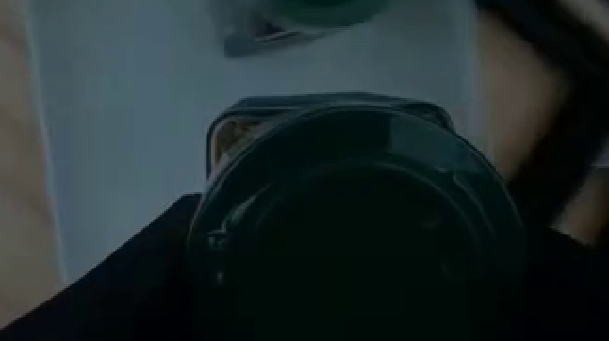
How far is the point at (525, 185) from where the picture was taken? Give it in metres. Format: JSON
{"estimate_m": 0.28}
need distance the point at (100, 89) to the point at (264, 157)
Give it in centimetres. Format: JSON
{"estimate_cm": 19}
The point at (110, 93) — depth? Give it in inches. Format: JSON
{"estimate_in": 10}
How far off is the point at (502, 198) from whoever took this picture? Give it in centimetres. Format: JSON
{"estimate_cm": 8}
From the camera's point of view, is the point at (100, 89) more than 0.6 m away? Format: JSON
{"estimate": false}
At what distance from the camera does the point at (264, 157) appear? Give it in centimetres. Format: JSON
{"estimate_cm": 8}
